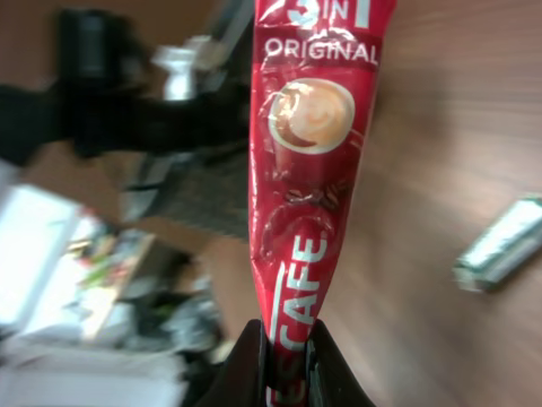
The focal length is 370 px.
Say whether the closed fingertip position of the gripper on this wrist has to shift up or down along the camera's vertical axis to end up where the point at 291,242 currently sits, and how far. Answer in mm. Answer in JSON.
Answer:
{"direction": "up", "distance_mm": 26}

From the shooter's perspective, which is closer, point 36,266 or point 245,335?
point 245,335

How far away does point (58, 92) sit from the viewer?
334mm

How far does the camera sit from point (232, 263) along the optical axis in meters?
0.856

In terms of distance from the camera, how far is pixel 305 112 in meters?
0.076

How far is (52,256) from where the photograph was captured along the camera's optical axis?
2528mm

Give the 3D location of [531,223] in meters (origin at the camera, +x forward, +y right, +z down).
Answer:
(0.324, 0.240, 0.018)

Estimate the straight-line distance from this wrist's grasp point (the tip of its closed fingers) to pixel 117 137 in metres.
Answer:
0.315

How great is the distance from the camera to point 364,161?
60.9 centimetres

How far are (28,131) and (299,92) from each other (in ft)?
1.063

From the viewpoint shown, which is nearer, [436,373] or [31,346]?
[436,373]

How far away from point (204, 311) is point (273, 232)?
229.0 cm

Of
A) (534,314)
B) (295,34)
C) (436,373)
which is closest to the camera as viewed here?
(295,34)

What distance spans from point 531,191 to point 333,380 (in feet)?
1.310

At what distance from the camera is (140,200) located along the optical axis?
543 mm

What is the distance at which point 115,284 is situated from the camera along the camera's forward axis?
6.810 ft

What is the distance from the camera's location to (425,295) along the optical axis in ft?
1.365

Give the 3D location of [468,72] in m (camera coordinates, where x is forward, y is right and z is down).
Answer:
(0.499, 0.277, -0.184)

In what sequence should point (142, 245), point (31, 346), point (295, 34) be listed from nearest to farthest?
1. point (295, 34)
2. point (31, 346)
3. point (142, 245)

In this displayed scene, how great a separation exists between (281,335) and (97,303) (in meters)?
2.379

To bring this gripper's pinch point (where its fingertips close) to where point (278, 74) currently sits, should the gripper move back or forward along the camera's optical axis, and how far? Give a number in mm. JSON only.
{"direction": "back", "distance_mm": 17}

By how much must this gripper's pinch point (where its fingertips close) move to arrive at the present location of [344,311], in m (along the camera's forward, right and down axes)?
(0.414, 0.100, 0.117)

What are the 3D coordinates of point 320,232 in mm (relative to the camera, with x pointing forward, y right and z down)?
(78, 11, 6)

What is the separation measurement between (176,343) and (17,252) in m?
1.205

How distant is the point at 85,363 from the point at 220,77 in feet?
1.161

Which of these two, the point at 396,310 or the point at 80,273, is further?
the point at 80,273

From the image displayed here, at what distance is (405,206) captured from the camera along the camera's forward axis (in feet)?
1.623
